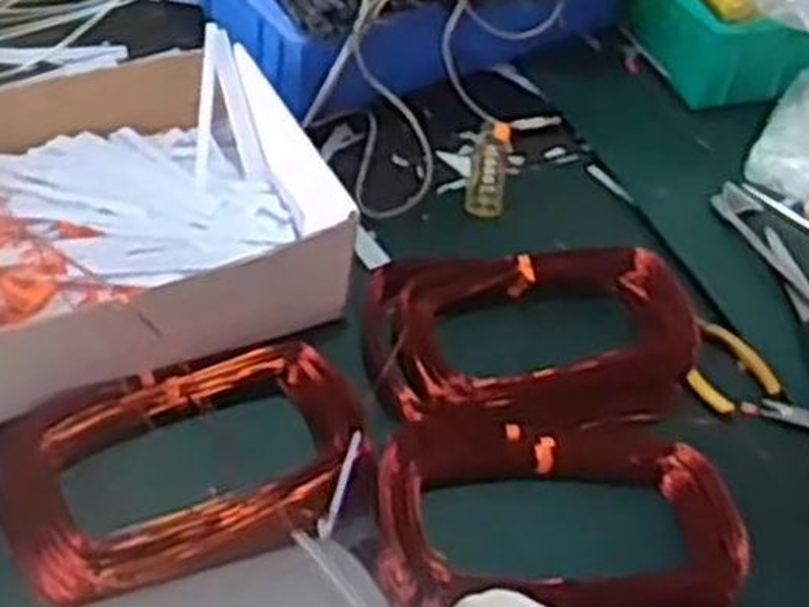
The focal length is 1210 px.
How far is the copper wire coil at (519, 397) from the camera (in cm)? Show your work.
Endpoints: (364, 351), (699, 330)
Physical span ~ 18.8 cm
Span in the image = sqrt((699 - 364)**2 + (351 - 330)**2) = 336 px
Distance from the camera = focal length * physical span / span in the image = 1210 * 18.8 / 336 = 67.7 cm
